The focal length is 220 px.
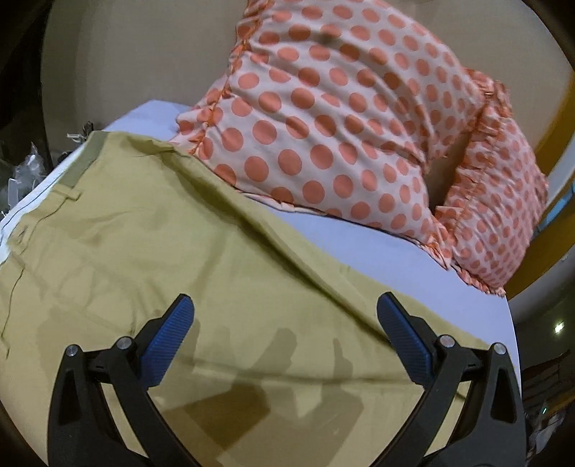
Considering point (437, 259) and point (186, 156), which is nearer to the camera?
point (186, 156)

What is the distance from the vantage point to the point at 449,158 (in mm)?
380

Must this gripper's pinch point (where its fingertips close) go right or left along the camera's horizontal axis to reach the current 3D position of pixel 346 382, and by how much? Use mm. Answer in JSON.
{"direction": "right", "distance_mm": 52}

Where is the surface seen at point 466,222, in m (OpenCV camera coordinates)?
(0.370, -0.027, 0.342)

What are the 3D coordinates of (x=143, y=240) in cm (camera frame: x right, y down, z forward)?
(-12.3, 0.4, 16.1)

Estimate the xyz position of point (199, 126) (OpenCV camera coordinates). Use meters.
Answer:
(-0.116, -0.144, 0.251)

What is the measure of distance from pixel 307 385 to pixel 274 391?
28 millimetres

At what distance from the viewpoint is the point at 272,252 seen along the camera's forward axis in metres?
0.199

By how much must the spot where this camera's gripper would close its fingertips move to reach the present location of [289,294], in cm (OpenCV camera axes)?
(0.3, 1.4, 4.9)

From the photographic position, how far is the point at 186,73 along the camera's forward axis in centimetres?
31.0

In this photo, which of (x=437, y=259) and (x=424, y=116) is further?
(x=437, y=259)

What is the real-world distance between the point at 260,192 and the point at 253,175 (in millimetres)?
22

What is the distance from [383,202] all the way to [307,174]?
0.115 meters

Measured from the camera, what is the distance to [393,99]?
0.812 feet

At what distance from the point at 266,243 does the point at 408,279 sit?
21.2 centimetres

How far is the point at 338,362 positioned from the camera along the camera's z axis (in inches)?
5.74

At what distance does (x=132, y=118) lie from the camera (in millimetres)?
262

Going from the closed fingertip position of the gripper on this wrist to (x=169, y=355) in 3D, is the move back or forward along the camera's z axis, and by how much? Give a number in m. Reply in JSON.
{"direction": "back", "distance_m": 0.056}

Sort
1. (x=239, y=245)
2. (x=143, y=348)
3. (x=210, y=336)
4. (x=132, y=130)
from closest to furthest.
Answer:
(x=143, y=348) < (x=210, y=336) < (x=239, y=245) < (x=132, y=130)

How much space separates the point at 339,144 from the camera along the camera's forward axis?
0.813 ft

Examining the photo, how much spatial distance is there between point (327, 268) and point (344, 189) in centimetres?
10.4

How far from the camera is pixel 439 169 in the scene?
0.406 meters

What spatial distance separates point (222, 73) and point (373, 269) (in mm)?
412

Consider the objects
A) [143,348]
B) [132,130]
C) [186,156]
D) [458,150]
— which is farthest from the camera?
[458,150]

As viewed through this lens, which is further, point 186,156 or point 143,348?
point 186,156

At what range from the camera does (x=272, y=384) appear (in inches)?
5.29

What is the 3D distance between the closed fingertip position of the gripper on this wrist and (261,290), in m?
0.045
